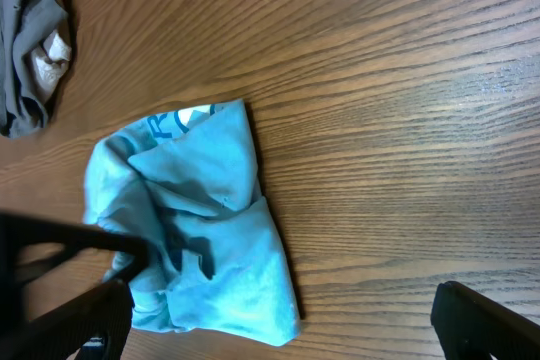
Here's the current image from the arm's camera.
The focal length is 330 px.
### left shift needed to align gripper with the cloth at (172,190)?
Yep

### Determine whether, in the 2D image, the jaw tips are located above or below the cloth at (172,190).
Below

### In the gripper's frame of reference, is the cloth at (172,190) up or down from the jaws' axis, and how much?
Down by 59 millimeters

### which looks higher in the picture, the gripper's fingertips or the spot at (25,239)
The spot at (25,239)

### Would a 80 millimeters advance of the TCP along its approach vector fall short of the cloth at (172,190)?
Yep

